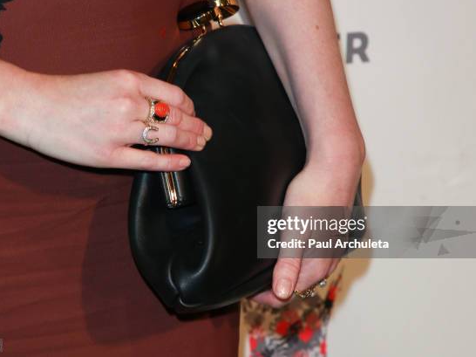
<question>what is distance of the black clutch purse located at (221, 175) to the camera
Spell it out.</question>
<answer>thirty-one inches</answer>
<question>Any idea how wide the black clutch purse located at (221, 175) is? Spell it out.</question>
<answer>ten inches</answer>
